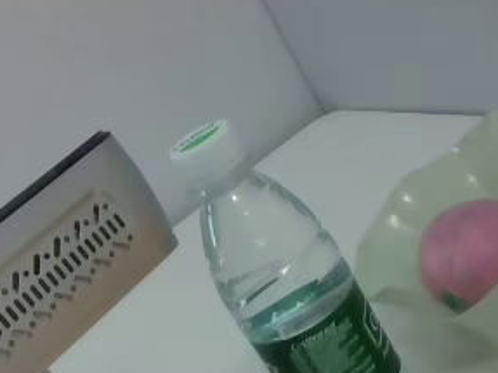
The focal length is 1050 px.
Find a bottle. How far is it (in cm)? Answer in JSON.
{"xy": [309, 321], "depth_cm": 48.6}
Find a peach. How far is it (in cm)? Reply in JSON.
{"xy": [486, 247], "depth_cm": 53.2}
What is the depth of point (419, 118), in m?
0.871
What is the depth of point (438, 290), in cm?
55.5
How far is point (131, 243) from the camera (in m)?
0.348
